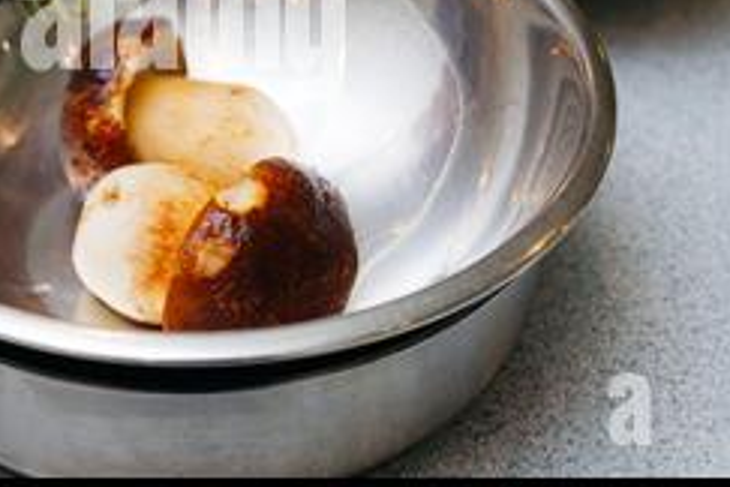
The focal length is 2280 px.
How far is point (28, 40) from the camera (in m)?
0.828
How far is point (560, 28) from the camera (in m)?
0.755
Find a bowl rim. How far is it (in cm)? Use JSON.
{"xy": [220, 341], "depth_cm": 63.5}
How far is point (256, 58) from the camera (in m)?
0.829
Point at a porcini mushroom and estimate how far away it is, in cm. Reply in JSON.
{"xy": [265, 254], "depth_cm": 68.1}
